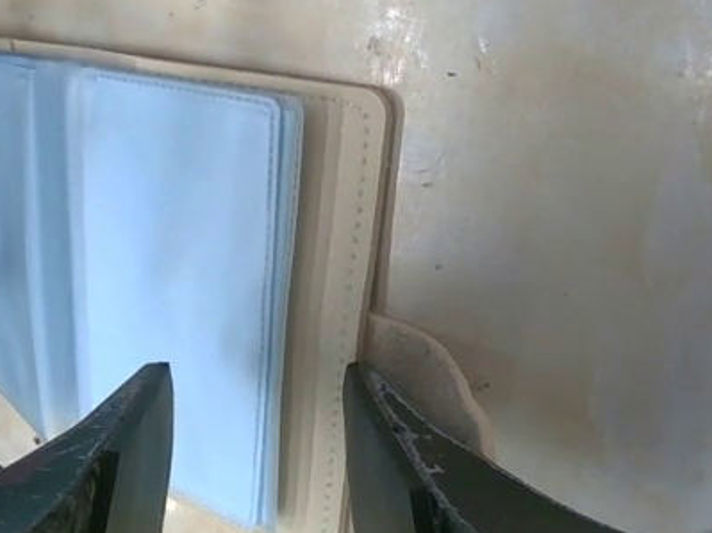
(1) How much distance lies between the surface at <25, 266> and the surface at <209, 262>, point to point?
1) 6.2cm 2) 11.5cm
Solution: 1
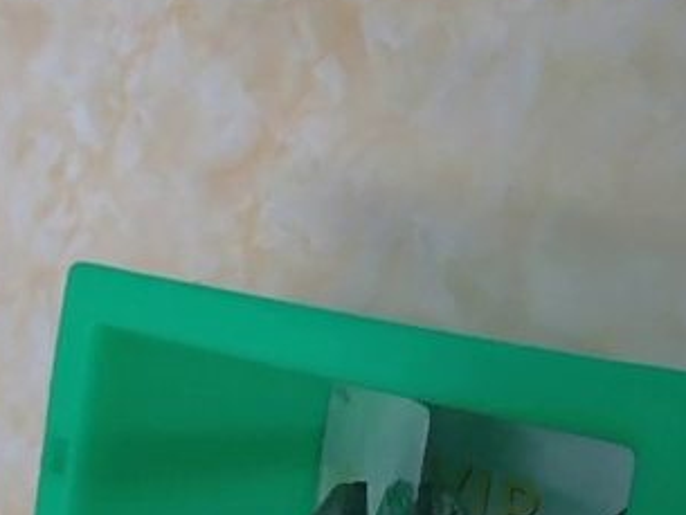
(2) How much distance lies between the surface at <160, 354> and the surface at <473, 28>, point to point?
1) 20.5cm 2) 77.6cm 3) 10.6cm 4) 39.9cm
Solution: 3
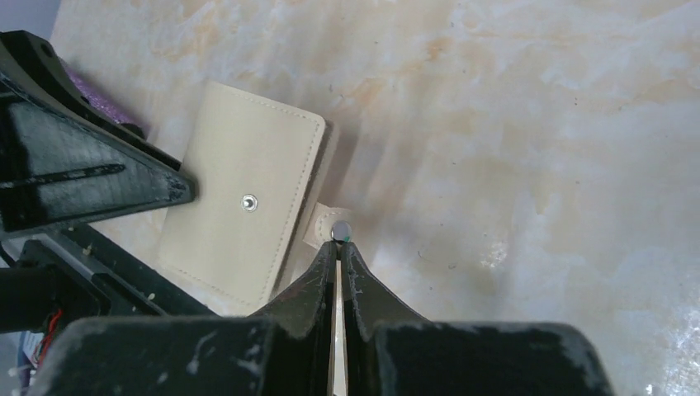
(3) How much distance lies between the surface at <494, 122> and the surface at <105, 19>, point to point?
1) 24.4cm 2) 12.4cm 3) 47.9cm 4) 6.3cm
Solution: 3
